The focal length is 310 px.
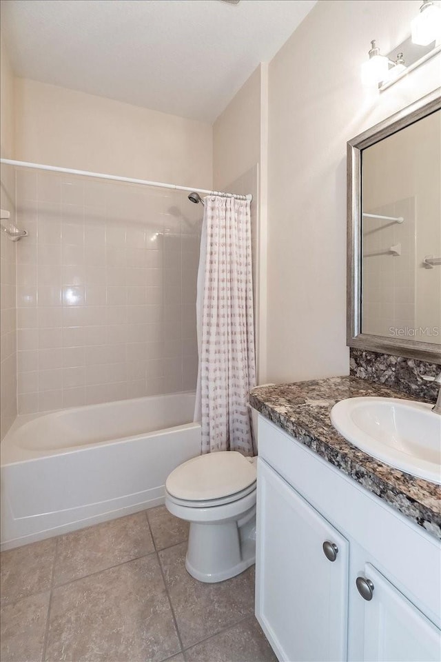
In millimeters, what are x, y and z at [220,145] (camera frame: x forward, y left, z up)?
(2469, 3, 1488)

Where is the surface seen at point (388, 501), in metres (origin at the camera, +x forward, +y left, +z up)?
(0.53, -0.29, -0.30)

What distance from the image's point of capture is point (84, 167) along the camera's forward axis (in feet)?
7.36

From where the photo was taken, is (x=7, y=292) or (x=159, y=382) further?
(x=159, y=382)

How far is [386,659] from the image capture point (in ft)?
1.85

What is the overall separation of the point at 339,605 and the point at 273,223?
171 centimetres

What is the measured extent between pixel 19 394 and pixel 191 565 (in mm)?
1582

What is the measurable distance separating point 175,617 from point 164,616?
0.14ft

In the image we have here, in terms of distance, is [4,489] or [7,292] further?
[7,292]

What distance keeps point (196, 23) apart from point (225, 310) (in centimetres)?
151

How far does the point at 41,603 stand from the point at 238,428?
121cm

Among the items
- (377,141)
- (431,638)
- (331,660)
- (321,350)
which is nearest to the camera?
(431,638)

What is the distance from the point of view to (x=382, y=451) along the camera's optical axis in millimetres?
604

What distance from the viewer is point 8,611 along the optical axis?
1230 millimetres

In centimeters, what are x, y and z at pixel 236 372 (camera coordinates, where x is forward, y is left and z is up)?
(192, -10, -26)

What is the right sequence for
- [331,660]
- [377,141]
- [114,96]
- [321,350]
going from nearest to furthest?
[331,660]
[377,141]
[321,350]
[114,96]

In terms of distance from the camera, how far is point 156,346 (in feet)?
8.41

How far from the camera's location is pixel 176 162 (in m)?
2.51

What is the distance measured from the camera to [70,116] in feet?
7.16

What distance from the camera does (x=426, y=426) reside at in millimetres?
806

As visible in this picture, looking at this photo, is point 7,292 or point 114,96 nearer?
point 7,292

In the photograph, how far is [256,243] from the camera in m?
1.92

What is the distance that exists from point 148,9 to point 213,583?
2716 millimetres
